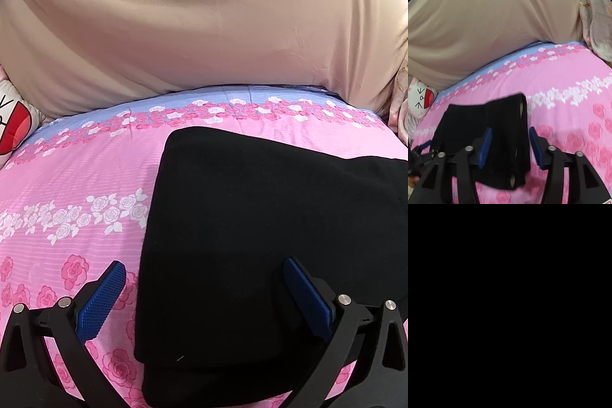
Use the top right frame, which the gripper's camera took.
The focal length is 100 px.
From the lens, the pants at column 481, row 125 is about 7.9 in away.
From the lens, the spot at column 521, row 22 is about 13.5 in away.
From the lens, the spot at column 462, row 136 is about 8.3 in away.
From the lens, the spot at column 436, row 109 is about 22.4 in away.
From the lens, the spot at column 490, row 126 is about 7.2 in away.
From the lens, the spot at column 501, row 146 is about 5.8 in away.
